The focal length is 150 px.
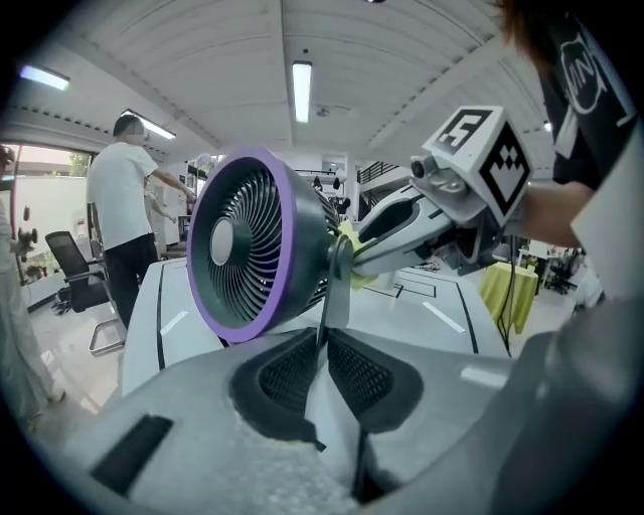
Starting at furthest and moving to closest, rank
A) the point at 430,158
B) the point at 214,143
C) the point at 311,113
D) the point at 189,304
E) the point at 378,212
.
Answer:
the point at 214,143 → the point at 311,113 → the point at 189,304 → the point at 378,212 → the point at 430,158

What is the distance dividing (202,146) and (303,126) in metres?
2.474

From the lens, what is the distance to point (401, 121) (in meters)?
1.928

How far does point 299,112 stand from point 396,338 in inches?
104.94

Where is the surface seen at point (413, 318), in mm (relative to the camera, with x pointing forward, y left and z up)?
(202, -139, -101)

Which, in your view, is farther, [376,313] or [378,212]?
[376,313]

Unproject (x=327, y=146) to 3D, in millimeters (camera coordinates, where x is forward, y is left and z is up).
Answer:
(3272, -129, 2607)

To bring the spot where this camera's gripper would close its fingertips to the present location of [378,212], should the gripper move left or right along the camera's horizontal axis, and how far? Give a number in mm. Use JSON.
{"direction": "right", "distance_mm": 56}

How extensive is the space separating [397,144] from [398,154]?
58.3cm

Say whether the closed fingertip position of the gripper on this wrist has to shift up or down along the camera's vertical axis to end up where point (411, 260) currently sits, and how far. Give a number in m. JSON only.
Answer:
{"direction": "up", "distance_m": 0.047}

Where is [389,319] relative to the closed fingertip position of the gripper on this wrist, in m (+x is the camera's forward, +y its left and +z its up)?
(0.094, -0.092, -0.045)

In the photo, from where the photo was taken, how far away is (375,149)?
3.294 metres

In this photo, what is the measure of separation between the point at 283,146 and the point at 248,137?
86.7cm

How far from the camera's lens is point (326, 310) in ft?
0.351

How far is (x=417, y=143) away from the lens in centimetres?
265.0

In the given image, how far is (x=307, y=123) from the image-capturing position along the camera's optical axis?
245.9cm

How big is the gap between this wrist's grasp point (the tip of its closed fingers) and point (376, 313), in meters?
0.139

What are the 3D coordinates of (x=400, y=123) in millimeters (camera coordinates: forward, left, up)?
(1976, -1362, 2248)

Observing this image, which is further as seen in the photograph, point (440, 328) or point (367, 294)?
point (367, 294)

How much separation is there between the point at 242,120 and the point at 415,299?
12.047ft

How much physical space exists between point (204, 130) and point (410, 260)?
419.6cm

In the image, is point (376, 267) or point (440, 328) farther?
point (440, 328)

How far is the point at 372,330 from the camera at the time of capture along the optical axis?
18.2cm

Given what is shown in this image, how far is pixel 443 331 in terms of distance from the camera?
0.545 ft

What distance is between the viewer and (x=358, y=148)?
3.335 m

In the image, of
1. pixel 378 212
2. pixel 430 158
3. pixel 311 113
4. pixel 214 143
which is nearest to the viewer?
pixel 430 158

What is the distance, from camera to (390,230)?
0.436 ft
